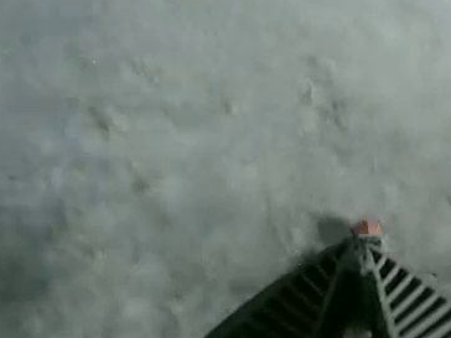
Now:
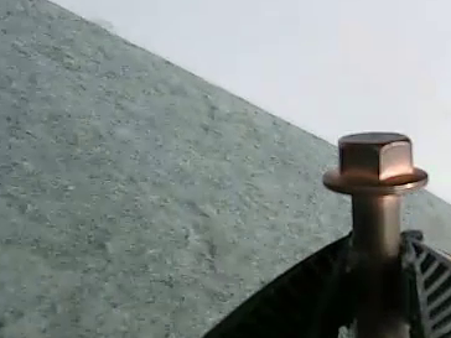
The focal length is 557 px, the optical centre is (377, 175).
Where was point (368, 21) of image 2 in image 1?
out of view
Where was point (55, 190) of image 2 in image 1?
[176, 58]
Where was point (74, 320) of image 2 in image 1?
[211, 183]
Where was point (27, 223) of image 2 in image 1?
[155, 93]
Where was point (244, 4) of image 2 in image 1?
out of view
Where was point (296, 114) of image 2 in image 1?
out of view
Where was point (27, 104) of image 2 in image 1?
out of view
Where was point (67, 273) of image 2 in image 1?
[198, 139]
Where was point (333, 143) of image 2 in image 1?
out of view
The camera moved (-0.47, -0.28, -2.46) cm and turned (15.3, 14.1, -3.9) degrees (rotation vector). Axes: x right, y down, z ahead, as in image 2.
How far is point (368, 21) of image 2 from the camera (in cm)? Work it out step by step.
Same point in image 1: out of view, so can't triangulate
Depth by eye: about 47.3 cm
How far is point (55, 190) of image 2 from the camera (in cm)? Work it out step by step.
Same point in image 1: (176, 58)
Lens distortion: small
Without the rotation = (176, 58) rotated by (-15.3, -14.1, 3.9) degrees = (14, 184)
Shift in x = 14 - 55 = -41 px
Pixels from centre = 14 - 377 = -363 px
Depth = (focal length * move right - pixels from centre * move ahead) / shift = (557 * (-0.47) - (-363) * (-2.46)) / (-41) = (-261.79 - 892.98) / (-41) = -1154.77 / (-41) = 28.2 cm
